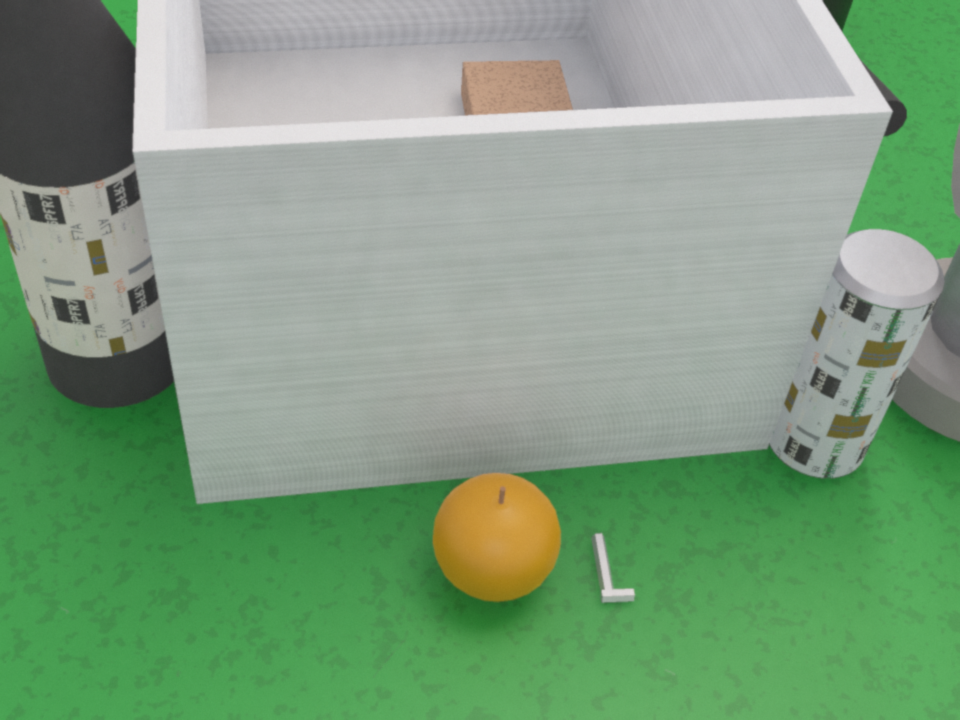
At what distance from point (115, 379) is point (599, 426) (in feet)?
0.82

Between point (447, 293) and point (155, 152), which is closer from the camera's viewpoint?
point (155, 152)

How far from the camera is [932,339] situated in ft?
2.23

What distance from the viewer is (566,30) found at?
0.91 meters

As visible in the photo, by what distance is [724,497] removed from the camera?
641 mm

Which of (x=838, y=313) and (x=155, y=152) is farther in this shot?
(x=838, y=313)

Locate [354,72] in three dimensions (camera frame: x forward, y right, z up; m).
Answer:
(0.870, -0.088, 0.202)

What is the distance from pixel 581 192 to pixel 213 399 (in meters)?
0.19

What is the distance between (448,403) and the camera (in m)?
0.59

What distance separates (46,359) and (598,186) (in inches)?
12.48

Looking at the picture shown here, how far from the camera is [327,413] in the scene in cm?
58.4

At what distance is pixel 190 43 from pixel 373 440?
10.13 inches

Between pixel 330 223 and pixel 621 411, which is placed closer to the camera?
pixel 330 223

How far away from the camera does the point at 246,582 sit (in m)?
0.59

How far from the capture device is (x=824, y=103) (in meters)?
0.50

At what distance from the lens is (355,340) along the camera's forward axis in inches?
21.67

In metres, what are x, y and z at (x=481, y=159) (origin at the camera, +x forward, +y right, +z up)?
(0.487, 0.001, 0.079)
